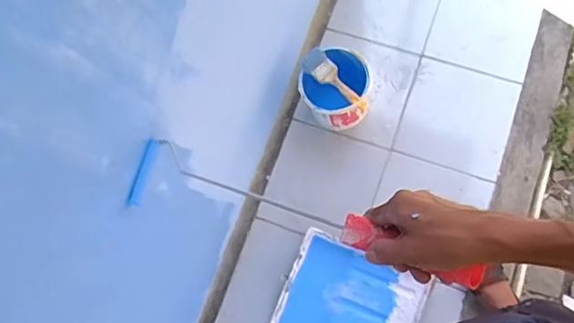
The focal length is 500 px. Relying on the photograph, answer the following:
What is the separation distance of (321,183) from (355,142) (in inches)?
5.99

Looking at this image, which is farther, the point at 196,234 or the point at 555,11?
the point at 555,11

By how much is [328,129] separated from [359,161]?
12.6cm

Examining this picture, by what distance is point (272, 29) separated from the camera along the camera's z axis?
1.306m

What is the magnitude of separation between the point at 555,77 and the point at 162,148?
1.115 m

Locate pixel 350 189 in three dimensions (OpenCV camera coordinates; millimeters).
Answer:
(182, 80, 1426)

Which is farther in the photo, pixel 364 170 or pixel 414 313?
pixel 364 170

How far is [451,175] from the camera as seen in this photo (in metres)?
1.407

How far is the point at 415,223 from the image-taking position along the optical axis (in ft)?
1.394

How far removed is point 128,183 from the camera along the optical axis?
0.807 metres

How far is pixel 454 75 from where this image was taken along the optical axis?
1.421 m

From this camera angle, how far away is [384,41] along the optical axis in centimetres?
147.8

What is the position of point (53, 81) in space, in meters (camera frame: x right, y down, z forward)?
(-0.266, -0.092, 0.597)

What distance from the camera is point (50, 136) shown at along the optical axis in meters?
0.625

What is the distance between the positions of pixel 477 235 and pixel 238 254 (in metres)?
1.044

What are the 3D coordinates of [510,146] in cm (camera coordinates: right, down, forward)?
(60.5, -4.0, 132.3)

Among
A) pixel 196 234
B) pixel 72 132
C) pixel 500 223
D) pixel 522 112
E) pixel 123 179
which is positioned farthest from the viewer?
pixel 522 112

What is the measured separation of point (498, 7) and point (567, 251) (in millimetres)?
1260

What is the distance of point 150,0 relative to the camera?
0.704 metres

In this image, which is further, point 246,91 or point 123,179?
point 246,91

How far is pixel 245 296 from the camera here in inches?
53.43

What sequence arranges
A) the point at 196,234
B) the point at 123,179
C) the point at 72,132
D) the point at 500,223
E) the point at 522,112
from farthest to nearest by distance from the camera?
1. the point at 522,112
2. the point at 196,234
3. the point at 123,179
4. the point at 72,132
5. the point at 500,223

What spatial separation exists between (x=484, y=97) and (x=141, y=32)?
3.352 feet
